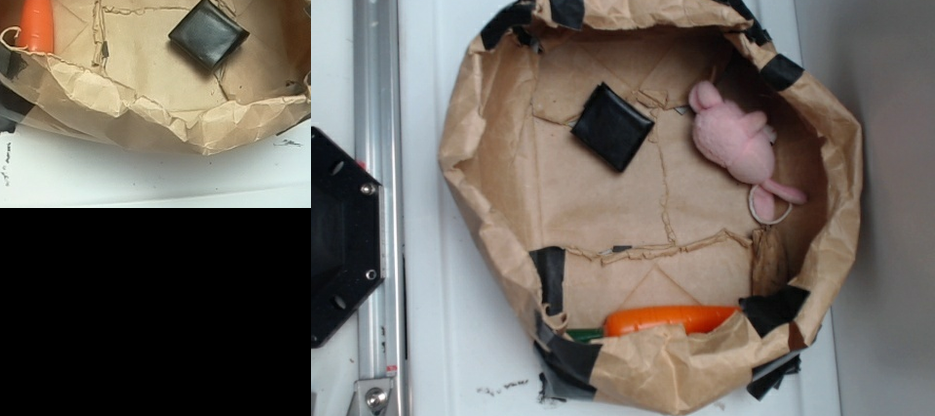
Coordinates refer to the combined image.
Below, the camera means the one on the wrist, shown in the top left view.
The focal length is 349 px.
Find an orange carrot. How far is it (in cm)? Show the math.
Pixel: (36, 10)
Edge pixels: (22, 6), (52, 6)
Span in pixels = 52 - 22 = 30 px
Actual span: about 2.4 cm
Distance from the camera = focal length * actual span / span in pixels = 349 * 2.4 / 30 = 27.9 cm
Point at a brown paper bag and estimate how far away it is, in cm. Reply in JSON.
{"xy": [110, 98], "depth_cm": 17.9}
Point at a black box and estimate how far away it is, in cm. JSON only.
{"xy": [210, 34], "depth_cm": 27.3}
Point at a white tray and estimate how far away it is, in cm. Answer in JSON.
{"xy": [140, 184], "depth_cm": 29.1}
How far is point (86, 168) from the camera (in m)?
0.29
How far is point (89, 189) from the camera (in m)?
0.29
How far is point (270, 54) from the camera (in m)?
0.29
